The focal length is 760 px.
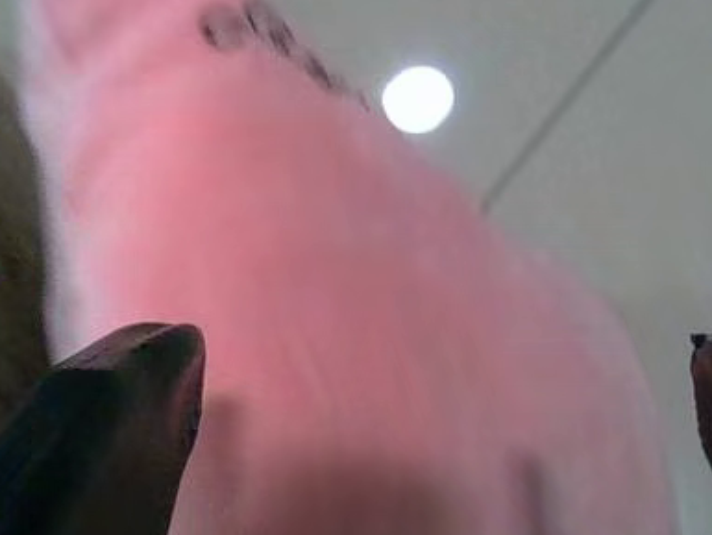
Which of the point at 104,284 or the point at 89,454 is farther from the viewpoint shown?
the point at 104,284

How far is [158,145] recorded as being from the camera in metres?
0.18

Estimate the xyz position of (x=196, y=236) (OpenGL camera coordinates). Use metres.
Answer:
(-0.033, 0.006, -0.160)

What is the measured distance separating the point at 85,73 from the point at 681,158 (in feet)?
1.26

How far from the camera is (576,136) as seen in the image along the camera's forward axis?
48.7cm

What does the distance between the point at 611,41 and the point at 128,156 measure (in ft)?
1.37

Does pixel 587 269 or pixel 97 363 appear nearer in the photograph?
pixel 97 363

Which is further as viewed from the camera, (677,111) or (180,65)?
(677,111)

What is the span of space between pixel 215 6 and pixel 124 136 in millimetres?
42

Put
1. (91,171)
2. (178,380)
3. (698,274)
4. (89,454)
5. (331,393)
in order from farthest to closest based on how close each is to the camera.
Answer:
(698,274)
(91,171)
(331,393)
(178,380)
(89,454)

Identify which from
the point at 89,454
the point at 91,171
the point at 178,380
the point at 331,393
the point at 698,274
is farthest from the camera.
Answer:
the point at 698,274

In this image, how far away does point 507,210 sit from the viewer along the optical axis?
0.48 m

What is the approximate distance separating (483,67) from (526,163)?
0.08 meters

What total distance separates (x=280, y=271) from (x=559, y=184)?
14.01 inches

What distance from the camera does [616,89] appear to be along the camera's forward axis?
492 millimetres

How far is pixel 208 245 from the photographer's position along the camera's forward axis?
158mm

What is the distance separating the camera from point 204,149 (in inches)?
6.82

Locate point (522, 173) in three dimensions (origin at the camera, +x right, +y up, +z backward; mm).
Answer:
(108, 61, -484)

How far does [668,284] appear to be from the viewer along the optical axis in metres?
0.44

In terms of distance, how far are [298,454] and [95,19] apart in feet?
0.43

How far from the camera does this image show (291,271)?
0.512ft

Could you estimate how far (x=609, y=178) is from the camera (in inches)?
18.53

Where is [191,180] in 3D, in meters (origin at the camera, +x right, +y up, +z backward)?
(-0.036, 0.019, -0.169)
